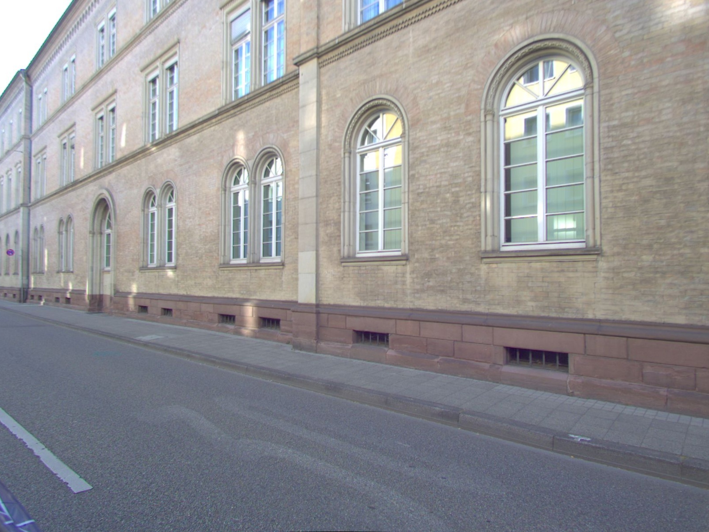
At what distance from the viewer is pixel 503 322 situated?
624cm

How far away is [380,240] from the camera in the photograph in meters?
8.74

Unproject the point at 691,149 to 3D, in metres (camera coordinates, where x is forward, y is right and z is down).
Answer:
(4.95, 3.67, -1.24)

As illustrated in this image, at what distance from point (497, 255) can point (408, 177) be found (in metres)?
2.04

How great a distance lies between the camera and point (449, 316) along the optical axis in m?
6.80

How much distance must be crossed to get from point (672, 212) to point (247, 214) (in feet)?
28.2

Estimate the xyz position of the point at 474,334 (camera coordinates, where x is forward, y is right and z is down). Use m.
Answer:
(6.50, 1.75, 0.96)

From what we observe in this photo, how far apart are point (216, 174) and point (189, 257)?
2.67 metres

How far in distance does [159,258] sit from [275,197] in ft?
20.2

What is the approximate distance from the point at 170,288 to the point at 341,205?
7.96 meters

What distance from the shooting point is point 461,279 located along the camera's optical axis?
22.2ft

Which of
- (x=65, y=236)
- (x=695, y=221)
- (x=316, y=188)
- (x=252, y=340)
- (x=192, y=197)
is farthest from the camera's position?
(x=65, y=236)

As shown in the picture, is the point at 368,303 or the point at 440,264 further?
the point at 368,303

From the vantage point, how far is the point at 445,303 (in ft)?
22.8

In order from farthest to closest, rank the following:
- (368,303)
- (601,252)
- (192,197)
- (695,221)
1. (192,197)
2. (368,303)
3. (601,252)
4. (695,221)

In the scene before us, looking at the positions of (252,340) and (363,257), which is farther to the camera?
(252,340)

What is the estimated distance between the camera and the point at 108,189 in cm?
1781

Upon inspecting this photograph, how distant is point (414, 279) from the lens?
7.34 metres

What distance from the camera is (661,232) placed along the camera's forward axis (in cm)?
513

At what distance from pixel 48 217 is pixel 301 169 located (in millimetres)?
21880

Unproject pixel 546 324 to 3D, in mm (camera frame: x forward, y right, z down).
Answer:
(5863, 2500, 740)

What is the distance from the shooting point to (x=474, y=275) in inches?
260

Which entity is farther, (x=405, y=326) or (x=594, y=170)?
(x=405, y=326)
